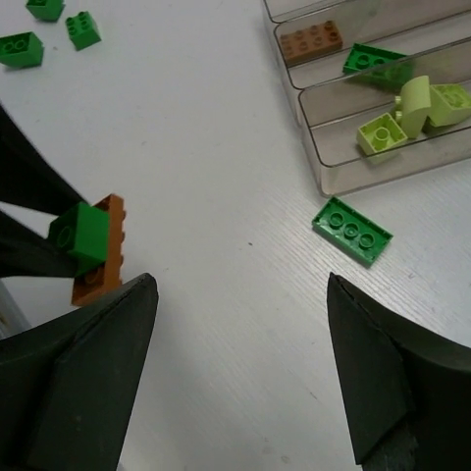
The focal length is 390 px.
Which way, right or left in the image, would the green brick near 78,231 be shoved if the green lego near 339,223 were pushed straight into it? left
Because of the orange-brown lego near 319,39, which side of the frame is the safe lane, left or right? left
If this photo were flipped left-to-right, would the green brick near 78,231 be to the right or left of the green lego near 339,223? right
After spinning the image a half circle, would the orange-brown lego near 319,39 lie left or right of centre? left
If a background remover erased everything farther away than the nearer of the green lego near 339,223 and the green brick near 78,231, would the green lego near 339,223 be erased? yes
If you convert top-origin pixel y to y-up coordinates using y' = height - y, which has the smaller y', the green brick near 78,231 or the orange-brown lego near 319,39? the green brick
